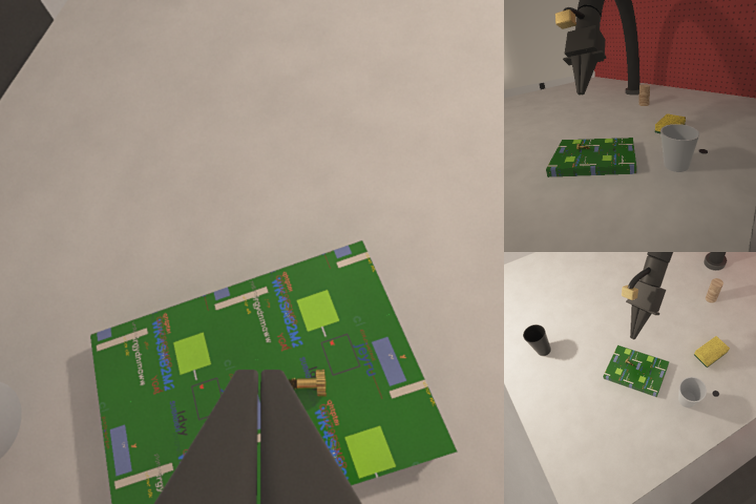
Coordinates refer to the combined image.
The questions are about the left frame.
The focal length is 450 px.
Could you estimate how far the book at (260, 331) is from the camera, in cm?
27.0 cm.
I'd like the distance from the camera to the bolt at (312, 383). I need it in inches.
9.5 in.
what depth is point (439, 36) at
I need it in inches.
14.0 in.
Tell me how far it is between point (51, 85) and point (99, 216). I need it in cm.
16.1 cm.
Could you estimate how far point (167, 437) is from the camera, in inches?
10.1 in.
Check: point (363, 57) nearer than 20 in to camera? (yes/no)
Yes.
